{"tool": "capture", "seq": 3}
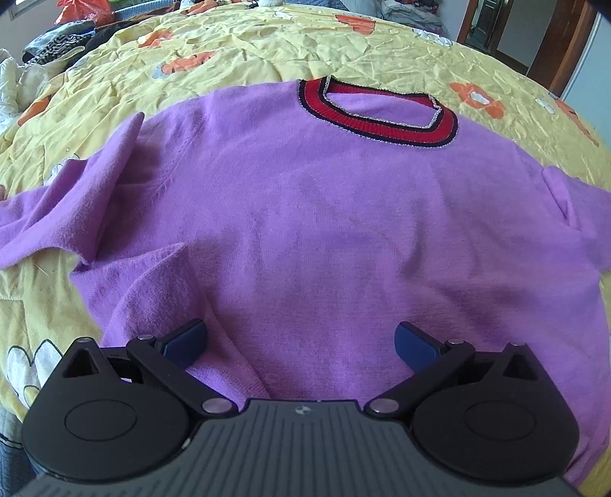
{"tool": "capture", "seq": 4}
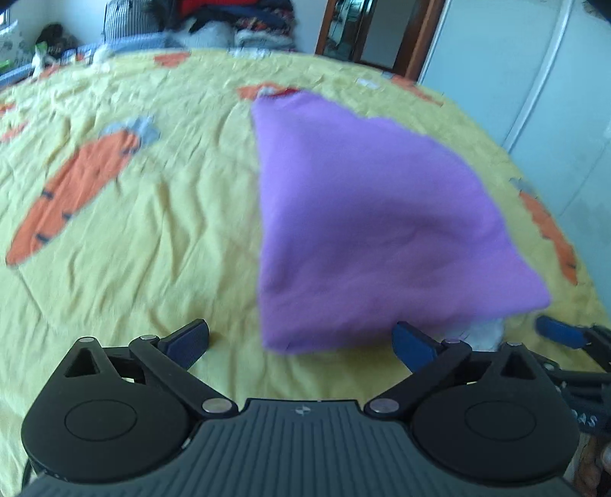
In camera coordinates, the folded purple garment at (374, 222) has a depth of 18.9 cm.
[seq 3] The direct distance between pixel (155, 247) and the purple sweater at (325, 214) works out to 12.0 cm.
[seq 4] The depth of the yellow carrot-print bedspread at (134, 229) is 18.2 cm.
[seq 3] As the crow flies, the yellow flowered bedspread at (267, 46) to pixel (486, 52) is 397.1 cm.
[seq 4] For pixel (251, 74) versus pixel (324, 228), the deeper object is pixel (251, 74).
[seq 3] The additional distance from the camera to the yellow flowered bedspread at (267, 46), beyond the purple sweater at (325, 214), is 14.9 cm.
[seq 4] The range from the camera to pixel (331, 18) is 174.8 cm.
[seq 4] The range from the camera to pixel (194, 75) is 41.0 cm.
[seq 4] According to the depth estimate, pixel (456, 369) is 7.1 cm from the camera.
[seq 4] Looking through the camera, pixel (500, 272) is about 18.9 cm away.
